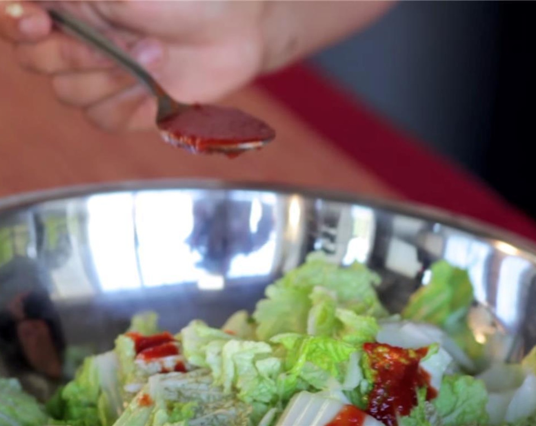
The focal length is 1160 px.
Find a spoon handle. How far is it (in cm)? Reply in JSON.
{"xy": [105, 48], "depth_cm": 59.7}
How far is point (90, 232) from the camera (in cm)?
58.6
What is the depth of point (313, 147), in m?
0.825
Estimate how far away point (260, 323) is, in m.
0.563
